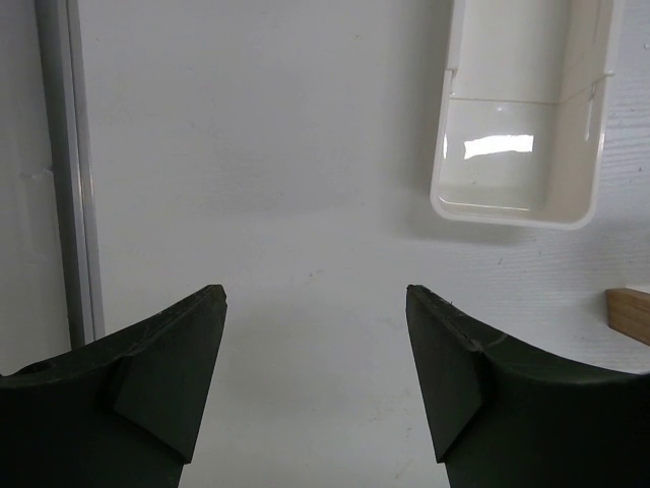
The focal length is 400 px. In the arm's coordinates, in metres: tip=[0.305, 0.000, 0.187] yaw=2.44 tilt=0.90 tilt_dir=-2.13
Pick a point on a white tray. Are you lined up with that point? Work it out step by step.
White tray: at (529, 71)
Where the gripper would land, going straight down: (358, 269)
Error right in the picture ≈ 0.129 m
Error up in the picture ≈ 0.148 m
Picture right, in the arm's axes = (cos(yaw), sin(yaw)) = (cos(2.44), sin(2.44)) = (-0.764, 0.645)
Picture up, in the arm's axes = (-sin(yaw), cos(yaw)) = (-0.645, -0.764)
Move = error right * picture right + error up * picture up = 0.129 * (-0.764, 0.645) + 0.148 * (-0.645, -0.764) = (-0.194, -0.030) m
Target = tip + move = (0.305, 0.000) + (-0.194, -0.030) = (0.111, -0.030) m
Distance to move = sqrt((-0.194)^2 + (-0.030)^2) = 0.196 m
Lined up (within 0.02 m)? 0.196 >= 0.02, so no
